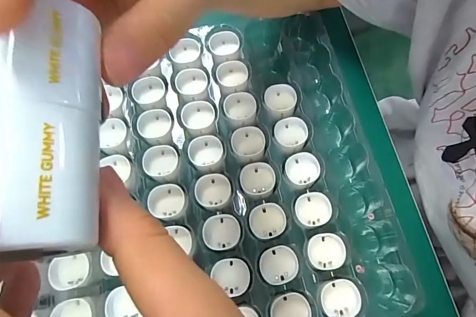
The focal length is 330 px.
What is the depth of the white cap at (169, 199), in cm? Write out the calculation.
Opposite edges: (146, 202), (186, 202)
Real span ~ 3.4 cm
Span in pixels = 186 - 146 = 40 px
Distance = focal length * real span / span in pixels = 330 * 3.4 / 40 = 28.1 cm
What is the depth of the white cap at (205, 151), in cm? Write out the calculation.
Opposite edges: (187, 151), (224, 151)
Real span ~ 3.4 cm
Span in pixels = 224 - 187 = 37 px
Distance = focal length * real span / span in pixels = 330 * 3.4 / 37 = 30.3 cm
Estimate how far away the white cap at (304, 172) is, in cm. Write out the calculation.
Opposite edges: (284, 170), (321, 170)
Real span ~ 3.3 cm
Span in pixels = 321 - 284 = 37 px
Distance = focal length * real span / span in pixels = 330 * 3.3 / 37 = 29.4 cm
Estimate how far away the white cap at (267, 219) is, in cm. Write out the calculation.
Opposite edges: (248, 222), (287, 222)
Real span ~ 3.3 cm
Span in pixels = 287 - 248 = 39 px
Distance = focal length * real span / span in pixels = 330 * 3.3 / 39 = 27.9 cm
